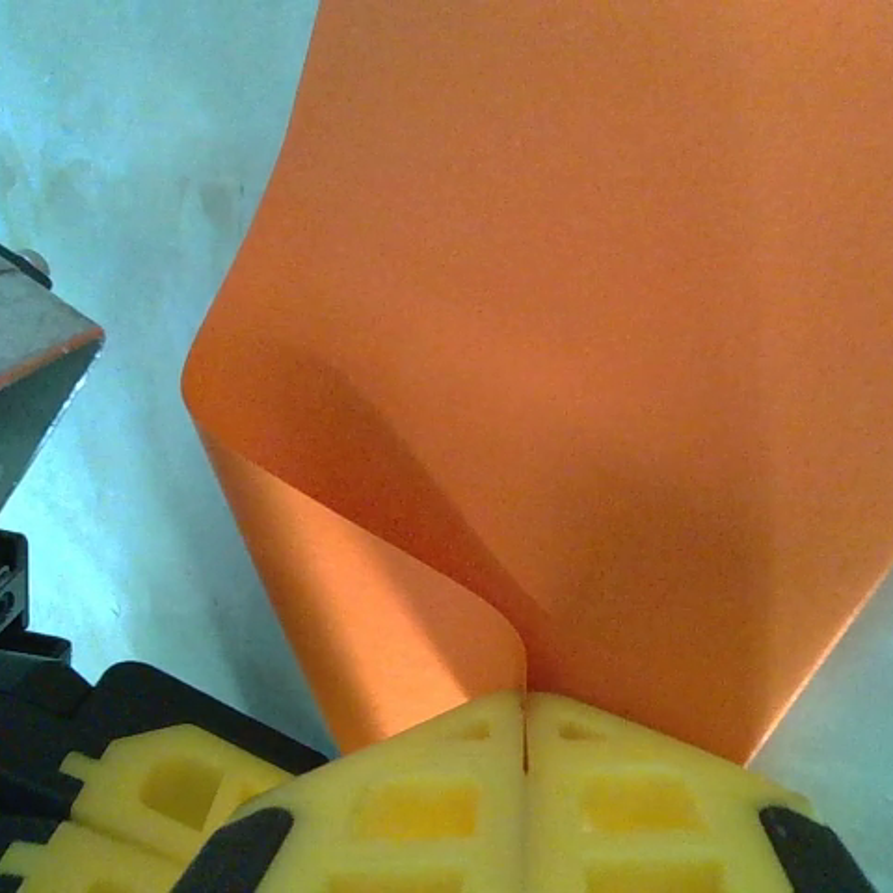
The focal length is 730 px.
The gripper is lined up with the orange sheet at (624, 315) once it moves 0.010 meters to the right and 0.052 meters up.
The forward distance from the fingertips along the tool axis to the orange sheet is 0.007 meters.
